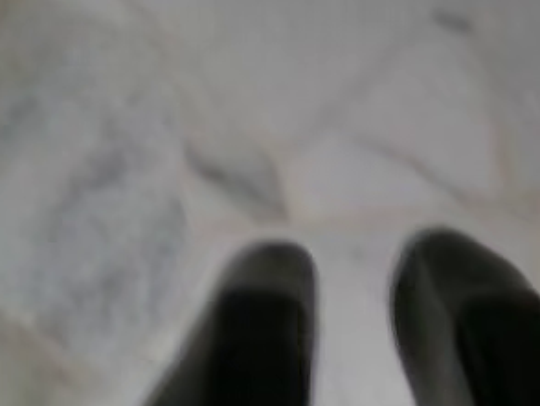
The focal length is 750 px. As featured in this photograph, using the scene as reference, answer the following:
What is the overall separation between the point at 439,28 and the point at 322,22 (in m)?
0.112

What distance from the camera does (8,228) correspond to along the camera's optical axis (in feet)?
2.747

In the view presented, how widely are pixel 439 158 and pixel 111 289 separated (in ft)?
1.201

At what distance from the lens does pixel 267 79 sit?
73.4cm

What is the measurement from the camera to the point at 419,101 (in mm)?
692

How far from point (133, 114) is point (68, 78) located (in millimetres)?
89

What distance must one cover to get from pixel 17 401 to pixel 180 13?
0.462 m

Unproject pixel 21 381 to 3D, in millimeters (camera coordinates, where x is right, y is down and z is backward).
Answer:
(-276, 198, -840)

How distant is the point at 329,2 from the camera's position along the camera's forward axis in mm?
715

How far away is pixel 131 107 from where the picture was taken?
0.781 meters

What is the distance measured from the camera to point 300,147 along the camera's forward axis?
0.726m

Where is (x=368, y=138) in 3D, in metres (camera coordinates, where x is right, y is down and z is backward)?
(0.094, -0.061, -0.707)

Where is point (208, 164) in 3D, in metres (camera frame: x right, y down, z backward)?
(-0.061, -0.038, -0.754)

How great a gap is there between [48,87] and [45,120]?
0.036m

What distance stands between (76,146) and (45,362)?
0.788 feet

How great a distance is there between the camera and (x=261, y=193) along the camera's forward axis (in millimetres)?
738

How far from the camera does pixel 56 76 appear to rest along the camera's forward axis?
81.4 centimetres

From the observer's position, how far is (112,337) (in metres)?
0.797
